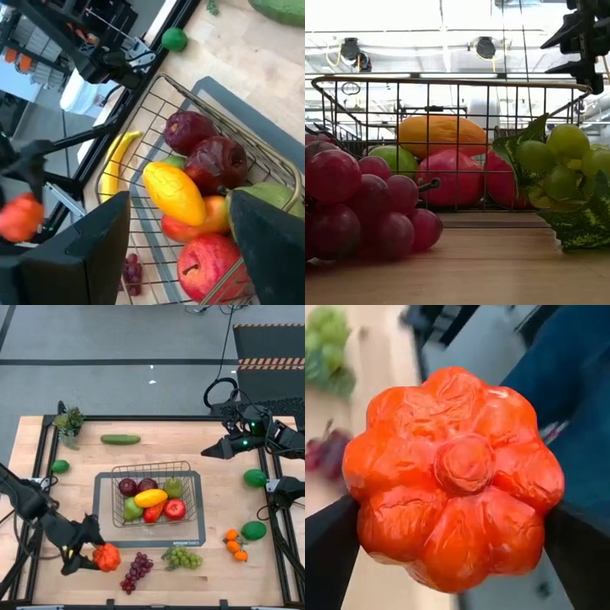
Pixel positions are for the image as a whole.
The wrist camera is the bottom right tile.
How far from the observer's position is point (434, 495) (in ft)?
0.273

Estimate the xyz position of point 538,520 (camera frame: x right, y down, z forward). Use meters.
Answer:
(0.026, 0.020, 0.092)

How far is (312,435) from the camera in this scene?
29.0cm

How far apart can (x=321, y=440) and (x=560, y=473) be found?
270mm

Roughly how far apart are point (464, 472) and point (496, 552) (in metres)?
0.027

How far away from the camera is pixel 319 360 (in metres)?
0.269

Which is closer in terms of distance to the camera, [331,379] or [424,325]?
[331,379]

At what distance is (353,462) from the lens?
84 mm

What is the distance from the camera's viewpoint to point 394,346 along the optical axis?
426mm

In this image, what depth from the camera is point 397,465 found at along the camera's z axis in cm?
8.3

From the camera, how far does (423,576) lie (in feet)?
0.274

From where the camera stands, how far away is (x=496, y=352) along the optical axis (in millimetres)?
2177

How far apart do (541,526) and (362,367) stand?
1.163 ft

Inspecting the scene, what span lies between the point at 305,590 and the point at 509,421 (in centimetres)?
7.7

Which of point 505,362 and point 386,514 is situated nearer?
point 386,514

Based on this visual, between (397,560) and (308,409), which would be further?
(308,409)

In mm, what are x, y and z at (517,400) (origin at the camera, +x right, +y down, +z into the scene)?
(21, -20, 100)
